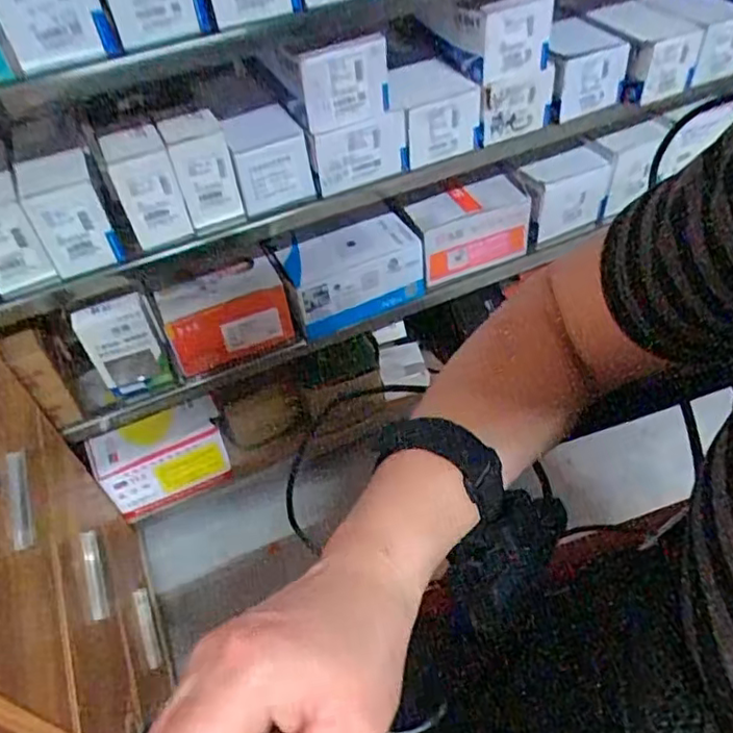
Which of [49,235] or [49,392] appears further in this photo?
[49,392]

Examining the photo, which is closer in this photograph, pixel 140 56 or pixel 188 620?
pixel 140 56

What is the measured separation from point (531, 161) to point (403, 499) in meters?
0.810

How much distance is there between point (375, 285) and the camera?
2.955 ft

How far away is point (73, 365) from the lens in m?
0.824

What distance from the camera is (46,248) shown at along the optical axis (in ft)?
2.277

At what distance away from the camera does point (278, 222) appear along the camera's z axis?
2.653ft

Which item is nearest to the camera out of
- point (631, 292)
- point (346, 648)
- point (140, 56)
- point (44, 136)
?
point (346, 648)

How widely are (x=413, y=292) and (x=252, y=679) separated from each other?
79.1 centimetres

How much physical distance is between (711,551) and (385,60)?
673 mm

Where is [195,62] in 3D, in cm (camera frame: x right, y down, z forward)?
(-17.2, -30.4, 64.2)

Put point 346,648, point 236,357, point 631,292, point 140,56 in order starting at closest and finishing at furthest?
point 346,648, point 631,292, point 140,56, point 236,357

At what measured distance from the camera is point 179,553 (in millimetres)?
1092

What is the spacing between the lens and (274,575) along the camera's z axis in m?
1.050

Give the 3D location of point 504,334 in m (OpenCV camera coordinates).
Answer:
(0.077, -0.018, 0.356)

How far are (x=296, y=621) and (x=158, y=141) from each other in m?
0.626

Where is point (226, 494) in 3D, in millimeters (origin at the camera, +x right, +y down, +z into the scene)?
(-240, 219, 1097)

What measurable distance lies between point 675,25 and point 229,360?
2.419 ft

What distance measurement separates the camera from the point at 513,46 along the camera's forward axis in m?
0.760

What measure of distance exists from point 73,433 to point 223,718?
29.83 inches

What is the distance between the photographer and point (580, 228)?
1.044 meters

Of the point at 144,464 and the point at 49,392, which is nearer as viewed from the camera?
the point at 49,392

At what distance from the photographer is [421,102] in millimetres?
764
